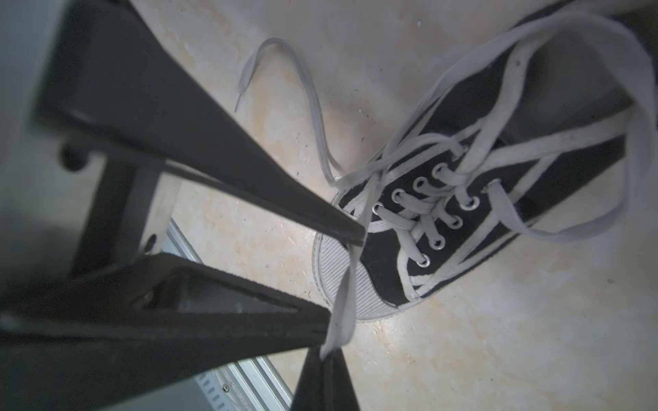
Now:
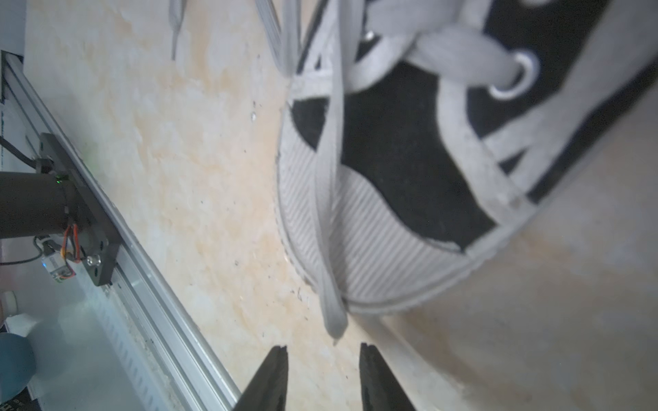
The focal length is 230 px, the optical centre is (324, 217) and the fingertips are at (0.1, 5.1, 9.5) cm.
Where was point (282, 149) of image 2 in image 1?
[324, 237]
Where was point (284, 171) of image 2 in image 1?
[324, 248]
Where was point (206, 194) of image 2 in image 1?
[250, 216]
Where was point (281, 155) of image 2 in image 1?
[323, 239]
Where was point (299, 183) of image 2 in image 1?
[333, 259]
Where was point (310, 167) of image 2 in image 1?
[343, 257]
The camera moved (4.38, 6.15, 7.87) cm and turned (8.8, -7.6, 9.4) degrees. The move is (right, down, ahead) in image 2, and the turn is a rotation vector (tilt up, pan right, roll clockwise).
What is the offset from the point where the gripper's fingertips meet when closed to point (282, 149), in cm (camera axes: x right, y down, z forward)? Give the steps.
In image 1: (324, 237)
Lens distortion: small, but non-square pixels can throw off triangulation
Estimated depth ≈ 8.3 cm
Right of the camera = (x - centre x) · depth / focal length = (282 - 324) · 8.3 / 230 = -1.5 cm
Down from the camera = (y - centre y) · depth / focal length = (149 - 217) · 8.3 / 230 = -2.5 cm
From the fingertips = (right, down, depth) - fingertips = (-1.5, -2.5, 8.3) - (0.1, 5.1, 9.5) = (-1.6, -7.6, -1.2) cm
Would closing now pinch that exact spot? no
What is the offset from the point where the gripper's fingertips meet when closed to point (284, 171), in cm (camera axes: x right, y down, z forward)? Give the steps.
In image 1: (324, 248)
Lens distortion: small, but non-square pixels can throw off triangulation
Estimated depth ≈ 8.2 cm
Right of the camera = (x - centre x) · depth / focal length = (284 - 324) · 8.2 / 230 = -1.4 cm
Down from the camera = (y - centre y) · depth / focal length = (171 - 217) · 8.2 / 230 = -1.6 cm
From the fingertips = (right, down, depth) - fingertips = (-1.4, -1.6, 8.2) - (0.1, 5.1, 9.5) = (-1.5, -6.7, -1.3) cm
Would closing now pinch that exact spot? no
